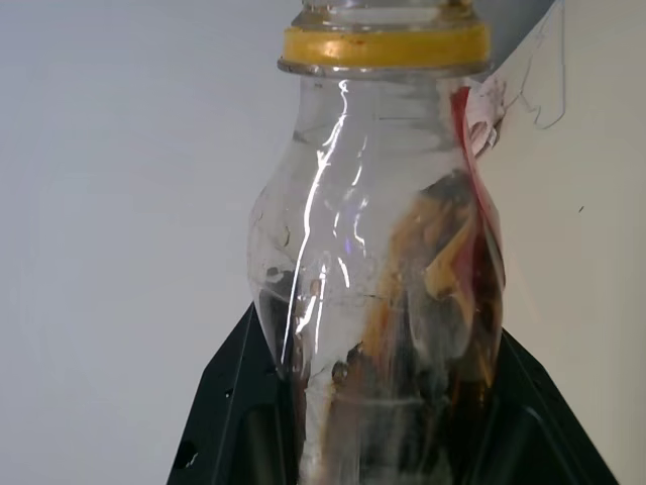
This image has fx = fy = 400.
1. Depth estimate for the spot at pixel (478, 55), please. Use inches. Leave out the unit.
2.4
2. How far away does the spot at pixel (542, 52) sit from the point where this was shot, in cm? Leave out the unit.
57.7
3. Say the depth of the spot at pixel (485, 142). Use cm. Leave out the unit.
63.0
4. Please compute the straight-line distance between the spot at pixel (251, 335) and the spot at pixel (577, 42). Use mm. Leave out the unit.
600
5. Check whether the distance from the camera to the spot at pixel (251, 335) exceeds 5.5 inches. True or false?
False
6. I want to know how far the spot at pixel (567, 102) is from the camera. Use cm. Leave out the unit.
46.1
